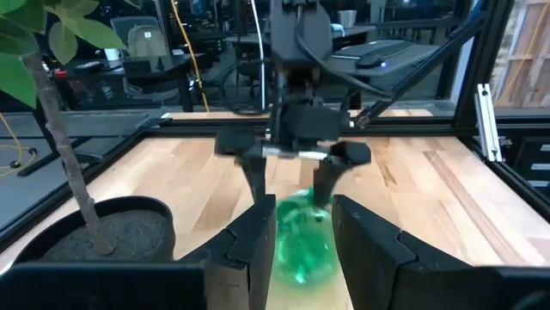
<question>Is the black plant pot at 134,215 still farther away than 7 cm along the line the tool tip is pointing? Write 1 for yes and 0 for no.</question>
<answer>1</answer>
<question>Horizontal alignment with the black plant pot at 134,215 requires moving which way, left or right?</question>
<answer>left</answer>
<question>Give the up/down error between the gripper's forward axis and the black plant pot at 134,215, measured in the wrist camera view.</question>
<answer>9.8 cm down</answer>
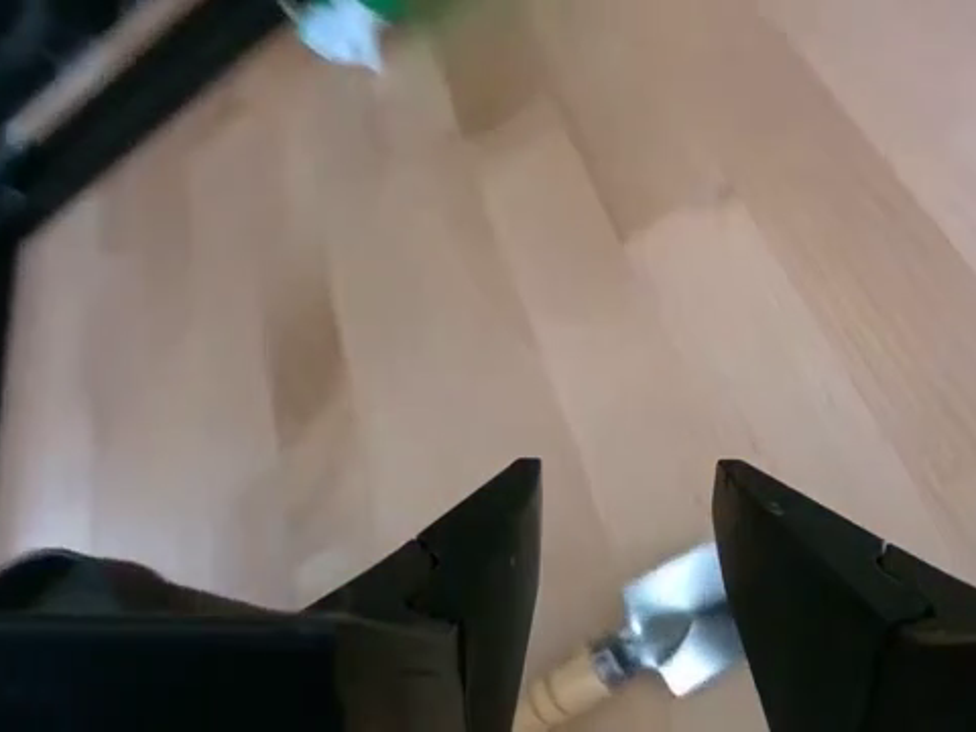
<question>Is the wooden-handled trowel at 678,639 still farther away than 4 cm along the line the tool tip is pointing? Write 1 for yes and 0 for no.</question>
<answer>1</answer>
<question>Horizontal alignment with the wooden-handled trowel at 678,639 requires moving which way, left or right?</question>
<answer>right</answer>
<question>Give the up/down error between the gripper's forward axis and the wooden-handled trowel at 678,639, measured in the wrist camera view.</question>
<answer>9.1 cm down</answer>
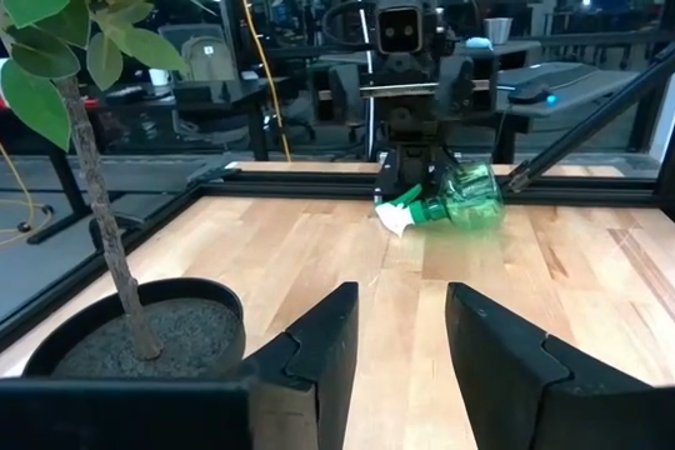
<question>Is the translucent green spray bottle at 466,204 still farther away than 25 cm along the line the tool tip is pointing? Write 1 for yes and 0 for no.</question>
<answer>1</answer>
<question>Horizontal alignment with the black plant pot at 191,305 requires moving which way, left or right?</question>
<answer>left</answer>
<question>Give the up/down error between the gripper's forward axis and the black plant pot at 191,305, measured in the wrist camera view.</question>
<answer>9.8 cm down</answer>
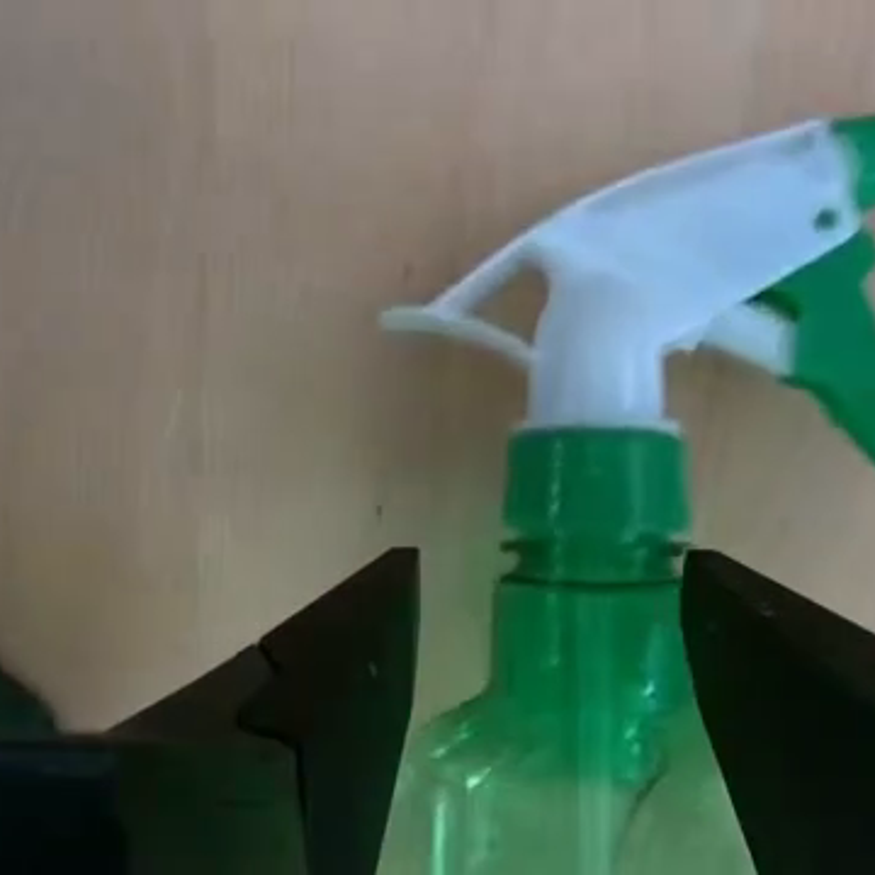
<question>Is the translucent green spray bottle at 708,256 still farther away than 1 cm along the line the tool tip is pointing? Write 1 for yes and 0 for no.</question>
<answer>1</answer>
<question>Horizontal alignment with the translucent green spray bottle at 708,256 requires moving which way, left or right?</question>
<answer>right</answer>
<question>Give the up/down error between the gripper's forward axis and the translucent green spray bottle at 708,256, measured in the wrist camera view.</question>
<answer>4.1 cm up</answer>
